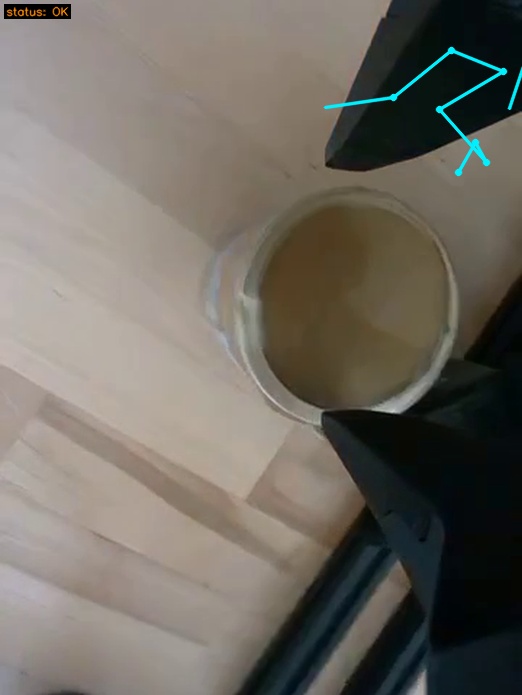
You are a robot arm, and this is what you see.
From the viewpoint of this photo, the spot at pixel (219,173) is 0.208m away.
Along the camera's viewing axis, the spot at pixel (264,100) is 0.207m out.
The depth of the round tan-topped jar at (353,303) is 0.109m.
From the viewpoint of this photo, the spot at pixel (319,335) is 0.108m away.
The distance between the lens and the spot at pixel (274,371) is 0.108m.
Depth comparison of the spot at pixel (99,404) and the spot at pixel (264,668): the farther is the spot at pixel (264,668).
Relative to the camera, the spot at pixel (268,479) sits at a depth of 0.235m.
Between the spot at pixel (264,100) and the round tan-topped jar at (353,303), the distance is 0.142m.
